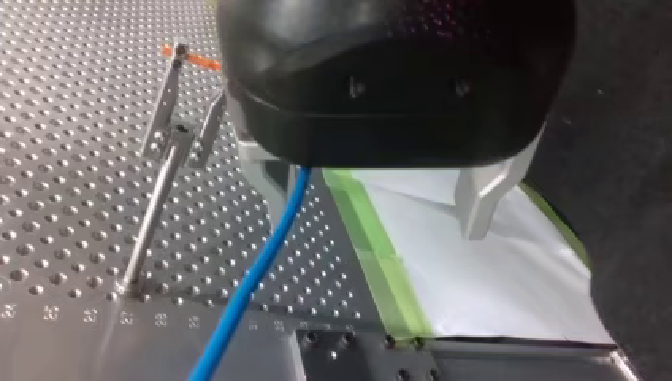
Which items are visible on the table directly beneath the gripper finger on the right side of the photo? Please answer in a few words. A white sheet and green tape
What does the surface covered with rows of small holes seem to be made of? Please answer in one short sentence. The surface seems to be made of metal.
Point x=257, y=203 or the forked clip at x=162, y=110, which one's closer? The forked clip at x=162, y=110.
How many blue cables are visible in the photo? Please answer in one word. One
